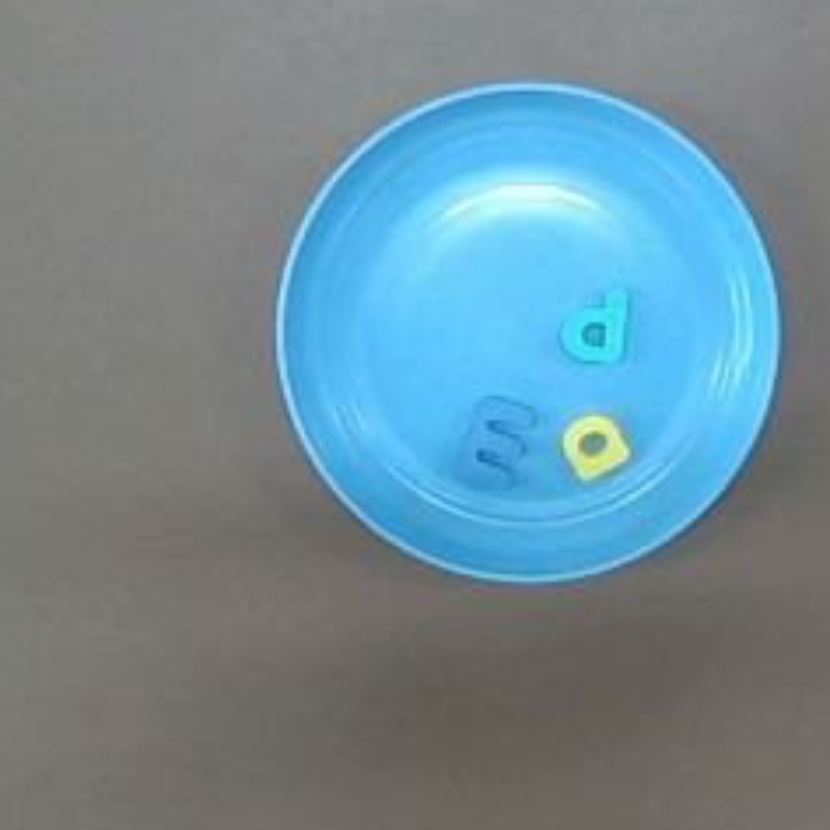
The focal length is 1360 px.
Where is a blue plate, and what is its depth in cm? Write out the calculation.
Pixel: (523, 292)
Edges: (278, 332), (779, 332)
Size in pixels = 779 - 278 = 501 px
True size ≈ 19.8 cm
Depth = focal length · true size / size in pixels = 1360 · 19.8 / 501 = 53.7 cm
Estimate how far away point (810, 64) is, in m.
0.543
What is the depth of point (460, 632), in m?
0.581
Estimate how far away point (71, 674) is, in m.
0.584
